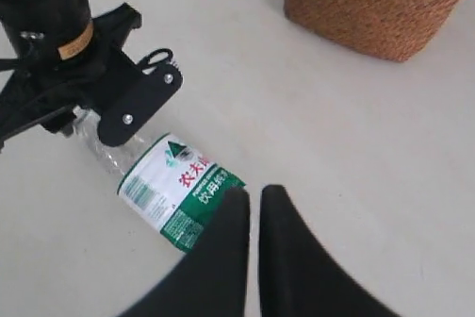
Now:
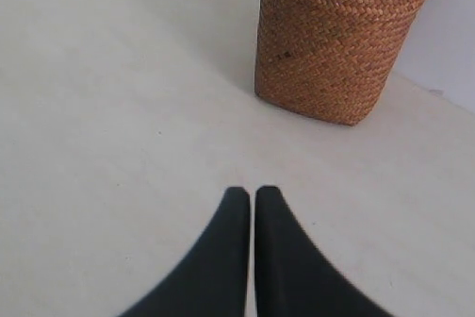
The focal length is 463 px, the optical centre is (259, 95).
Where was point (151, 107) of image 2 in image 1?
[157, 29]
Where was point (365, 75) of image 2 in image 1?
[427, 11]
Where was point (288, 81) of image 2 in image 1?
[326, 9]
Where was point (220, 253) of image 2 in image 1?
on the gripper
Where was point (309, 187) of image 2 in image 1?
[340, 147]
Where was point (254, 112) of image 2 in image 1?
[282, 39]
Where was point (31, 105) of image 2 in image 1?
hidden
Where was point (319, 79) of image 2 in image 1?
[366, 12]
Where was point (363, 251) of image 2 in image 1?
[396, 235]
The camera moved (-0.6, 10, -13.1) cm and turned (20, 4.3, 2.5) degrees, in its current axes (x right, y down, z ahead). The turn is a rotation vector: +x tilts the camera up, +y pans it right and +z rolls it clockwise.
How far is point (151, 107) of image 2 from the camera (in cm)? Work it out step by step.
In image 1: (157, 29)
Lens distortion: small
With the camera's turn undone = (157, 29) rotated by (-20, -4.3, -2.5) degrees = (119, 198)
Shift in y = 198 − 107 = 91 px
Pixels from centre = 198 − 95 = 103 px
Depth = (focal length × move down − pixels from centre × move ahead) / shift = (463 × 10 − 103 × (-13.1)) / 91 = (4630 − (-1349.3)) / 91 = 5979.3 / 91 = 65.7 cm
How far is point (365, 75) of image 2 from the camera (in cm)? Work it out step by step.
In image 1: (427, 11)
Lens distortion: small
With the camera's turn undone = (427, 11) rotated by (-20, -4.3, -2.5) degrees = (388, 168)
Shift in y = 168 − 75 = 93 px
Pixels from centre = 168 − 95 = 73 px
Depth = (focal length × move down − pixels from centre × move ahead) / shift = (463 × 10 − 73 × (-13.1)) / 93 = (4630 − (-956.3)) / 93 = 5586.3 / 93 = 60.1 cm
